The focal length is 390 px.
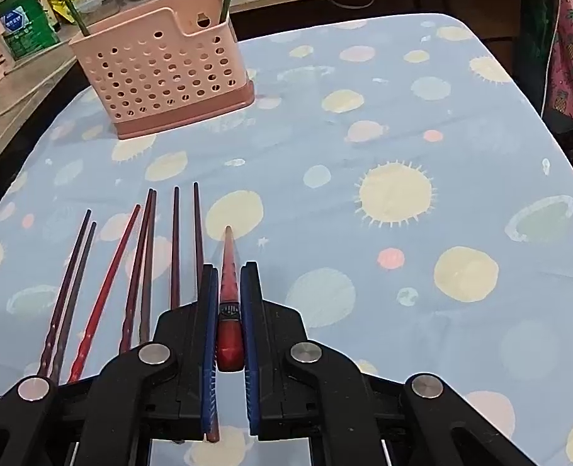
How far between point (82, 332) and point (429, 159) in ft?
1.11

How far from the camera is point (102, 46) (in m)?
0.37

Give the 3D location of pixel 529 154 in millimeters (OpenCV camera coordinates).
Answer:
(229, -63, 308)

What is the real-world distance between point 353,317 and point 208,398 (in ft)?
0.66

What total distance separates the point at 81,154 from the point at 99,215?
0.15 meters

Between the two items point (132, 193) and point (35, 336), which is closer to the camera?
point (35, 336)

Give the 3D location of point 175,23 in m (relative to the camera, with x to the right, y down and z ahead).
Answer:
(-0.114, -0.221, 0.358)

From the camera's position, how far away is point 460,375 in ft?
0.71

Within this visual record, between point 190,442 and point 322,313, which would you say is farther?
point 322,313

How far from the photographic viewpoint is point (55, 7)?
33.41 inches

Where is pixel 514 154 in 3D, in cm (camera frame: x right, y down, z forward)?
(21.3, -6.3, 31.2)

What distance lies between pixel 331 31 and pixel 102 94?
0.35 metres

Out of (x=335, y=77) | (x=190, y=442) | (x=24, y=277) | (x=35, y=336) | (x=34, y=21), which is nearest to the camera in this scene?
(x=190, y=442)

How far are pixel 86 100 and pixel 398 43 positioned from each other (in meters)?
0.52

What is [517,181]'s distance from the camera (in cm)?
29.4

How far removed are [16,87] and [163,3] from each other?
0.41 metres

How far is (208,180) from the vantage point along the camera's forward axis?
377mm

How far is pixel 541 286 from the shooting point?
0.23m

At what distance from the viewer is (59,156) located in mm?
483

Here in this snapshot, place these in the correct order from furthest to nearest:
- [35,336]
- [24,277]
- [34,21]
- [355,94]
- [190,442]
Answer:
1. [34,21]
2. [355,94]
3. [24,277]
4. [35,336]
5. [190,442]

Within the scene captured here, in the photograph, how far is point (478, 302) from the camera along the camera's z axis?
0.796 feet

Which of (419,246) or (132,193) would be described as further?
(132,193)

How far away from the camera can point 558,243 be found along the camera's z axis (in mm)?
249
